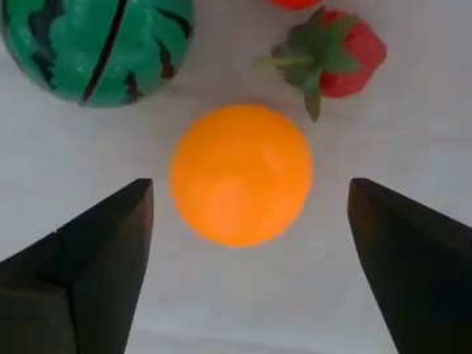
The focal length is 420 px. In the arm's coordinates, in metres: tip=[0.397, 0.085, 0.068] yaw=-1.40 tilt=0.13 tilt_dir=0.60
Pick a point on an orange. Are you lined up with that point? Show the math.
Orange: pixel (242, 163)
Spot straight below the gripper: (254, 152)
Offset right in the image: about -0.004 m
Offset up in the image: about -0.003 m
Image right, in the arm's axes = (cos(yaw), sin(yaw)) = (cos(-1.40), sin(-1.40)) = (0.170, -0.985)
Image up, in the arm's axes = (-sin(yaw), cos(yaw)) = (0.985, 0.170)
Move = offset right * image right + offset up * image up = -0.004 * (0.170, -0.985) + (-0.003) * (0.985, 0.170) = (-0.004, 0.003) m
New position = tip + move = (0.397, 0.085) + (-0.004, 0.003) = (0.393, 0.088) m
Length of the move = sqrt((-0.004)^2 + 0.003^2) = 0.005 m
Lined up (within 0.02 m)? 0.005 < 0.02, so yes
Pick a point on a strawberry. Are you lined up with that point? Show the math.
Strawberry: pixel (329, 56)
Spot straight below the gripper: (254, 152)
Offset right in the image: about 0.025 m
Offset up in the image: about 0.031 m
Image right, in the arm's axes = (cos(yaw), sin(yaw)) = (cos(-1.40), sin(-1.40)) = (0.170, -0.985)
Image up, in the arm's axes = (-sin(yaw), cos(yaw)) = (0.985, 0.170)
Move = offset right * image right + offset up * image up = 0.025 * (0.170, -0.985) + 0.031 * (0.985, 0.170) = (0.035, -0.019) m
New position = tip + move = (0.397, 0.085) + (0.035, -0.019) = (0.432, 0.066) m
Length of the move = sqrt(0.035^2 + (-0.019)^2) = 0.040 m
Lined up (within 0.02 m)? 0.040 >= 0.02, so no
